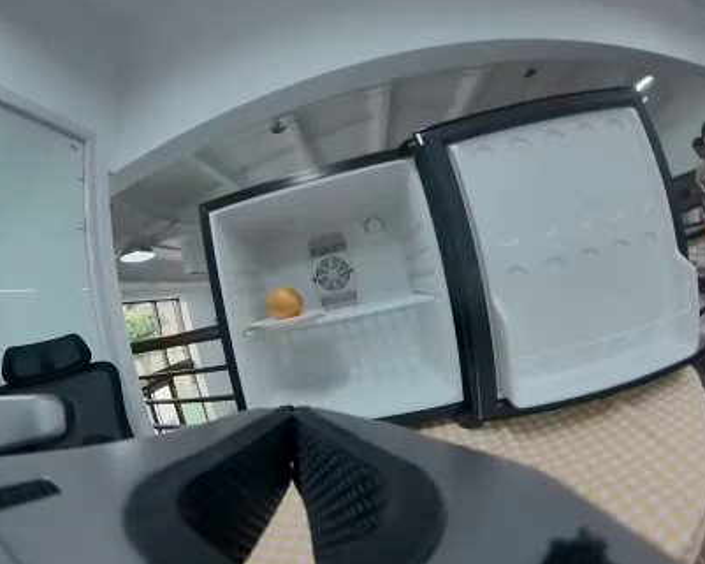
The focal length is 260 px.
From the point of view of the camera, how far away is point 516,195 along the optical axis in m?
0.348

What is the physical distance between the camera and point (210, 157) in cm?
312.5

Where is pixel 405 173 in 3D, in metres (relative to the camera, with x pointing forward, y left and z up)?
(0.438, -0.094, 0.183)

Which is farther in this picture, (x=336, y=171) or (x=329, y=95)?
(x=329, y=95)

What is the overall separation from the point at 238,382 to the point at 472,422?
405mm

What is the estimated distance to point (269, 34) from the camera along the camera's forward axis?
124.2 cm

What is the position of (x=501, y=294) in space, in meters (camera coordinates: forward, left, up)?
(0.360, -0.209, -0.017)

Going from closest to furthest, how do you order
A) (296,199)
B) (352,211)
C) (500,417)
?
(500,417) → (296,199) → (352,211)

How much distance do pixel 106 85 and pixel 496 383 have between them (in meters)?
2.677

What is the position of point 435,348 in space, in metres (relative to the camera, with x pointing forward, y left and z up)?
(0.500, -0.158, -0.125)

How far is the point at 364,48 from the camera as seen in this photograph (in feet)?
3.907

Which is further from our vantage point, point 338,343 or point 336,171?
point 338,343

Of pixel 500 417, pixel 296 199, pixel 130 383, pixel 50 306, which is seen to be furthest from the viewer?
pixel 130 383

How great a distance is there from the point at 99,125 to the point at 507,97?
4.903 m

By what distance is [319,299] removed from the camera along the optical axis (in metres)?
0.628

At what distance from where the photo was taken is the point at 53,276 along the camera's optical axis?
2.630 ft

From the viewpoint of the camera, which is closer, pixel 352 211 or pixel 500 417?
pixel 500 417

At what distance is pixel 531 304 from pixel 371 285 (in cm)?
34.3

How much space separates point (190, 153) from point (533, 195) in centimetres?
182.0

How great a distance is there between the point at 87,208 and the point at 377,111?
3.812 metres

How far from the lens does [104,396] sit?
27.07 inches

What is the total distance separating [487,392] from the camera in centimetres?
36.8

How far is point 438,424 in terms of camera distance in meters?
0.448
